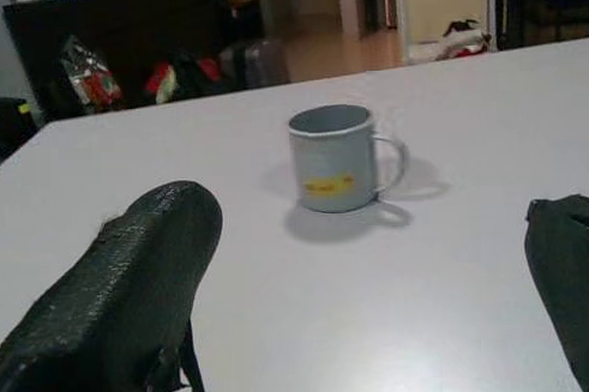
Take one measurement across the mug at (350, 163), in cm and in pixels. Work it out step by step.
Physical size ≈ 9.7 cm
Opposite edges: (341, 104), (358, 207)
Size in the image = √((358 − 341)² + (207 − 104)²) = 104 px
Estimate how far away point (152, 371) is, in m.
0.069
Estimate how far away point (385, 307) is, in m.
0.317
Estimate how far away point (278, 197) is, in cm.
46.6
